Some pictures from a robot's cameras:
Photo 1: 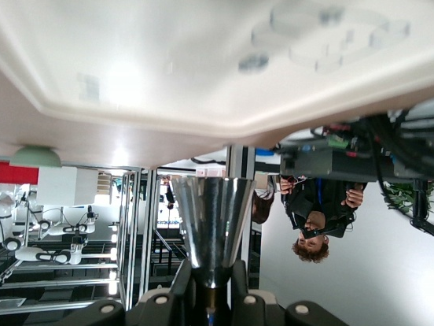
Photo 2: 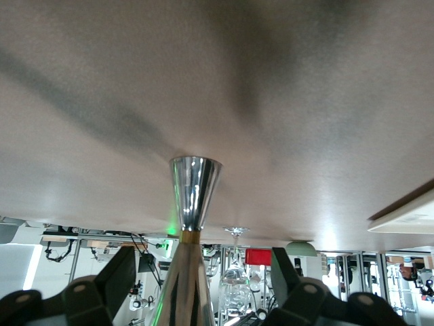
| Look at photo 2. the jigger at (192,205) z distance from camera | 184 mm |
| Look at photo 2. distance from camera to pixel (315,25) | 73 mm |
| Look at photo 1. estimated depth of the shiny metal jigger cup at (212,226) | 128 mm |
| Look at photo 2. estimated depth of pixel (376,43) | 78 mm |
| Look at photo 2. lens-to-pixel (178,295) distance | 157 mm |
